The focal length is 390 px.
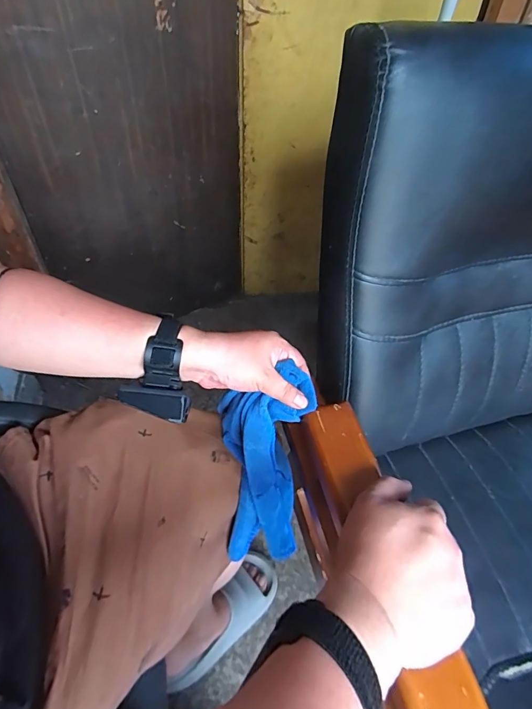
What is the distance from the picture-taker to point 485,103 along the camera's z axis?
305 millimetres

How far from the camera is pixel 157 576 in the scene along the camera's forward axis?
453 millimetres

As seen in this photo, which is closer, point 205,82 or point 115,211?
point 205,82

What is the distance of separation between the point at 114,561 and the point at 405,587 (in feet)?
0.858

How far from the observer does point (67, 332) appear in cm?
37.7

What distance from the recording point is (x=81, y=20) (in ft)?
2.014

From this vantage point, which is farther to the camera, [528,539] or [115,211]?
[115,211]

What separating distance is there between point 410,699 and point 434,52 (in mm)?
468

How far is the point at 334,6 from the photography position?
727 millimetres

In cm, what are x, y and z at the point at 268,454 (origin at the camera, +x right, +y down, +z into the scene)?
(0.2, 9.5, 46.9)

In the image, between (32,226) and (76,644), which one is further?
(32,226)

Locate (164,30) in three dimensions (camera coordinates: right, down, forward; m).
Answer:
(-0.219, -0.696, 0.693)

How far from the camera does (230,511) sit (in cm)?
55.1

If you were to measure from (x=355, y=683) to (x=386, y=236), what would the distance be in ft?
1.039

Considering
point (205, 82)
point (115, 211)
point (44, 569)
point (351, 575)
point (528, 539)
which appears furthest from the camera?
point (115, 211)

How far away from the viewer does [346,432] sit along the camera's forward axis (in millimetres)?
434

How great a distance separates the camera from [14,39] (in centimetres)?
60.0

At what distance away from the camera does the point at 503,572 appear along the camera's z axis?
2.001ft

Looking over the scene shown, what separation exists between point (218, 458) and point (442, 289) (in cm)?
34.2

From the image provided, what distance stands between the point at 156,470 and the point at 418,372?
33.2 centimetres

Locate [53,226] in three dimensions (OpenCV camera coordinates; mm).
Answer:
(-502, -317, 873)

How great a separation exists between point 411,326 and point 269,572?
0.726 m

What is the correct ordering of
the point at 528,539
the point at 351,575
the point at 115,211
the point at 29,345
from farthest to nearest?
the point at 115,211
the point at 528,539
the point at 29,345
the point at 351,575
